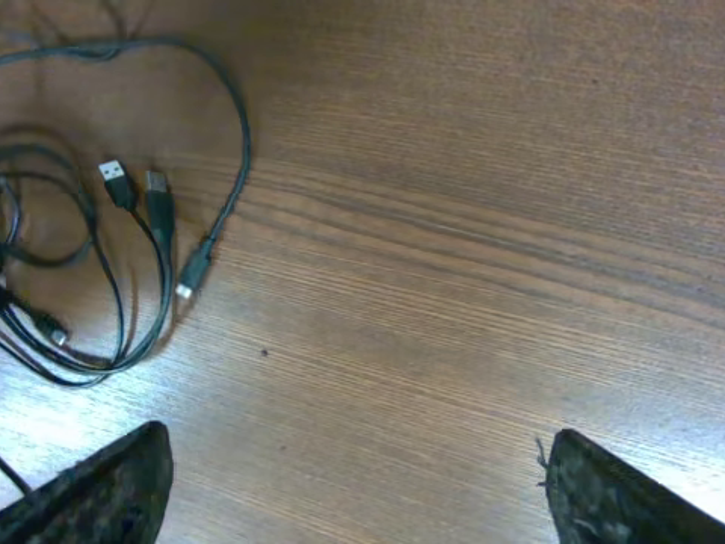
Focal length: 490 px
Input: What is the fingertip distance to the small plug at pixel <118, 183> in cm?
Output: 27.5 cm.
